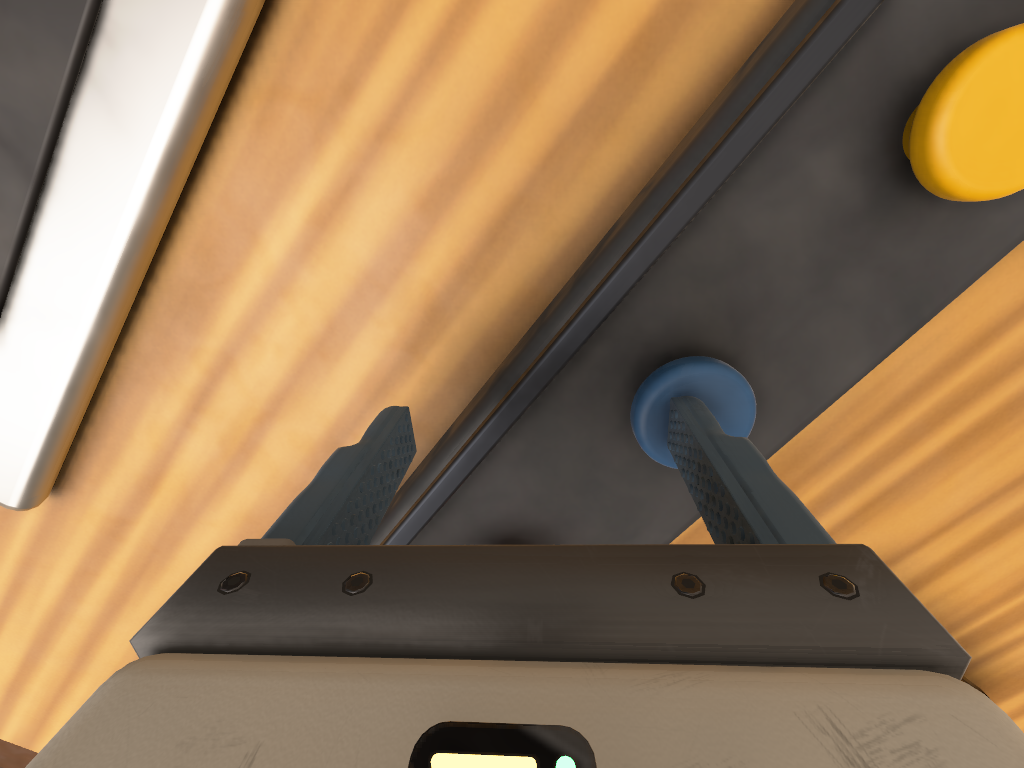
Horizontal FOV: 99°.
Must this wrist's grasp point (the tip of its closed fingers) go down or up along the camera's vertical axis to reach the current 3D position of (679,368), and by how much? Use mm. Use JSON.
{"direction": "up", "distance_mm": 21}

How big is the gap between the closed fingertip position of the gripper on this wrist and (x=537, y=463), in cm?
3.9

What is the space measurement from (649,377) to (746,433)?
4.1 cm

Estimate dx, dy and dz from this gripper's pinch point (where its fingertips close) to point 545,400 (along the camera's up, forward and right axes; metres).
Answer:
(0.008, 0.022, 0.005)

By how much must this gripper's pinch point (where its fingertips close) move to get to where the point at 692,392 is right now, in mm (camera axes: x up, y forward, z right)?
(12, -9, 54)

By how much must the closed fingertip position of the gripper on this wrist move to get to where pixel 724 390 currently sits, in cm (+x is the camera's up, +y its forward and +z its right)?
(1.3, -0.9, 6.4)

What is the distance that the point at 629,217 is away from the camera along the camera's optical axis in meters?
0.164

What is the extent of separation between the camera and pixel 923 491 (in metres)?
0.235

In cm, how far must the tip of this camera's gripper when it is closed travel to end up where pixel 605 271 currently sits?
6.3

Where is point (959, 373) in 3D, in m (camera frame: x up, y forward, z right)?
(0.005, 0.209, 0.212)

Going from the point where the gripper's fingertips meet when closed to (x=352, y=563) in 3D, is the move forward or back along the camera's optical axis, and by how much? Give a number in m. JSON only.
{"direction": "back", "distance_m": 0.089}

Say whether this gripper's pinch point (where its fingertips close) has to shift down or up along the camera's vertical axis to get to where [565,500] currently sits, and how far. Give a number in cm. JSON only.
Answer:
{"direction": "down", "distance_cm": 3.8}

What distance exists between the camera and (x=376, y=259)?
193 millimetres

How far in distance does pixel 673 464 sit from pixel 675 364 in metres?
0.038

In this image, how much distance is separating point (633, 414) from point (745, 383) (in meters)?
0.039

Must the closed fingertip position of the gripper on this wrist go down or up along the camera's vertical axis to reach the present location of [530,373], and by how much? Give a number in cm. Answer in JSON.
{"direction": "up", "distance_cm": 1.9}

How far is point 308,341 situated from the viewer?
207 millimetres

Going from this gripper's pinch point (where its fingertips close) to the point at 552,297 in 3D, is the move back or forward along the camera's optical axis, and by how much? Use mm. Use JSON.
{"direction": "forward", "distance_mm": 35}

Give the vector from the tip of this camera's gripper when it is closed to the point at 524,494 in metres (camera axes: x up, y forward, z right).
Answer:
(-0.035, 0.040, -0.004)

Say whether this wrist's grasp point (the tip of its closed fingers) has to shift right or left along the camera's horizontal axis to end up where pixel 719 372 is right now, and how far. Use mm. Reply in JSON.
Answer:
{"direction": "right", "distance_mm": 62}
